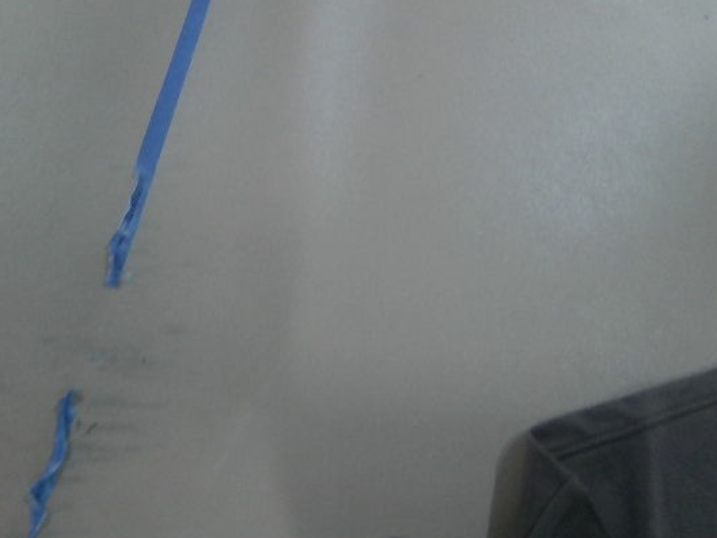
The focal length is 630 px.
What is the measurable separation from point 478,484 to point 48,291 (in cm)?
20.0

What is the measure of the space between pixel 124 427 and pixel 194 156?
12.8 cm

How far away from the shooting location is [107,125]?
11.87 inches

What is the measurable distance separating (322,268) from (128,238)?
3.49 inches

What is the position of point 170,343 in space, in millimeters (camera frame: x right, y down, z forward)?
(-80, 32, 267)

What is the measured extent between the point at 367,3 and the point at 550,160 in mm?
130

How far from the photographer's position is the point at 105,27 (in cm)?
32.2

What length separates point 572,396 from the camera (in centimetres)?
27.8

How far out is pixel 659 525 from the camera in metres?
0.26

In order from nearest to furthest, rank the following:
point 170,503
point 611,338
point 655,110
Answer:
point 170,503 → point 611,338 → point 655,110

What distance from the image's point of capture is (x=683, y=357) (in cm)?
29.0

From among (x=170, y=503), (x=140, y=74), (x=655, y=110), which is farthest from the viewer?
(x=655, y=110)

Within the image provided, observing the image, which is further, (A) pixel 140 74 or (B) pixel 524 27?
(B) pixel 524 27

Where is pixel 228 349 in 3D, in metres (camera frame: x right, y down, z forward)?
(-0.056, 0.035, 0.269)

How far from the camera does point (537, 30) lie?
0.35 meters

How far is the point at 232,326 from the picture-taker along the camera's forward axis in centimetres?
27.2

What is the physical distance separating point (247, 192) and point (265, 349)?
7.7 cm

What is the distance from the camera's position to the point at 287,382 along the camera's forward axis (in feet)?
0.87

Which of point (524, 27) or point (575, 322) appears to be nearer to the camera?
point (575, 322)

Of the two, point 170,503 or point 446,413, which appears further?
point 446,413

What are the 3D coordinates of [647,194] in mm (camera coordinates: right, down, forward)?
(143, -37, 319)

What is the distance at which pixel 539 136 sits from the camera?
1.067 feet

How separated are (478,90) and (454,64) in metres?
0.02
